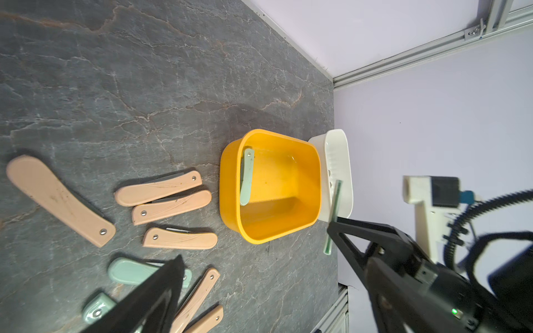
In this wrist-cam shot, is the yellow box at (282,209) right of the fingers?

yes

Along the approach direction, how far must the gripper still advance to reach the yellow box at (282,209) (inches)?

10.4

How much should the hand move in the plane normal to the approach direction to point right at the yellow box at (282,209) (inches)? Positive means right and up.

1.2, -7.2

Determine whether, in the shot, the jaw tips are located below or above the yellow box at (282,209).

below

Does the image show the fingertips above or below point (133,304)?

above

